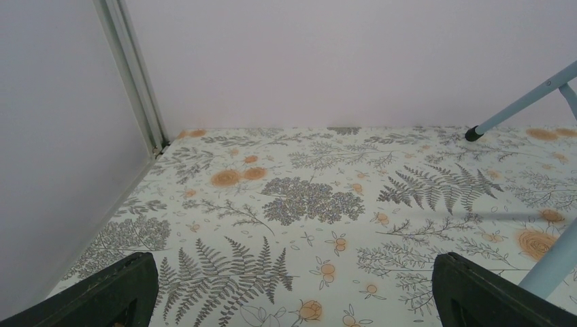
| the stand leg near column 550, row 272 forward separation from fingertips along the approach axis (millimetres) | 54 |
| the stand leg near column 550, row 272 horizontal offset from tool tip (millimetres; use signs: + is right) | 145 |
| Image-frame vertical shift to point the jaws at the stand leg near column 550, row 272 | down |
